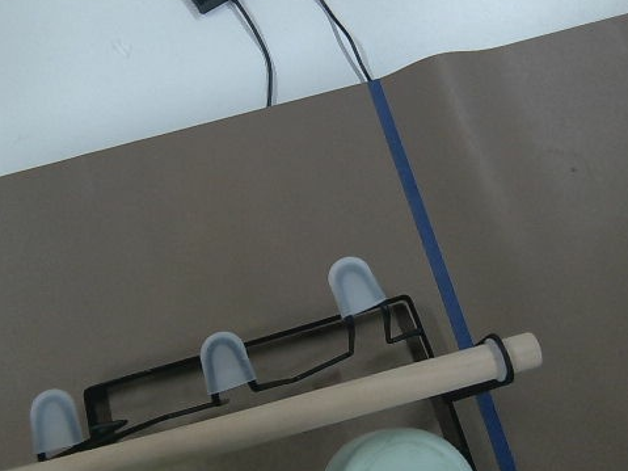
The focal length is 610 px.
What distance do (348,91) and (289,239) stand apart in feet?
0.426

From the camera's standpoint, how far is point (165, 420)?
402mm

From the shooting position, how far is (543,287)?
1.389 feet

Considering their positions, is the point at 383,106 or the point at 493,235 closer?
the point at 493,235

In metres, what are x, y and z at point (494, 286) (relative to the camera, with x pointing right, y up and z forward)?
(0.127, -0.036, 0.425)

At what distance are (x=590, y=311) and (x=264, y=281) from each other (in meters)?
0.227

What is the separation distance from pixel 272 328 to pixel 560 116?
0.886 feet

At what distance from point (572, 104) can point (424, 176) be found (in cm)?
12.9

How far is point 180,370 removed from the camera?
1.359ft

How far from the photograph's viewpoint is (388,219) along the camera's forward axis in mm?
446

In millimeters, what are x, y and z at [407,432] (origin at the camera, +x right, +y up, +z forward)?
(39, -83, 252)

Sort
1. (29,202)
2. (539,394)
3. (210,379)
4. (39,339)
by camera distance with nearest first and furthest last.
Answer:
1. (210,379)
2. (539,394)
3. (39,339)
4. (29,202)

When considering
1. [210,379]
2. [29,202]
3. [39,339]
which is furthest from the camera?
[29,202]

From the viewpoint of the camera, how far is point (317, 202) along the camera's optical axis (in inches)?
17.83

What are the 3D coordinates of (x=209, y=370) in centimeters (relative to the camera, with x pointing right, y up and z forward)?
(-4.5, -5.7, 25.6)

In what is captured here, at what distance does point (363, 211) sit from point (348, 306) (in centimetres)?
19.3

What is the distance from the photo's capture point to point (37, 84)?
2.028 feet

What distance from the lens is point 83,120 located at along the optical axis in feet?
1.973

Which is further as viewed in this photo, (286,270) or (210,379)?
(286,270)

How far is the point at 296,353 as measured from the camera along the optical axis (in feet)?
1.360

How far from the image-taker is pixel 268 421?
0.228 meters

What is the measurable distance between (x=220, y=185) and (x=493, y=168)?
0.669 feet
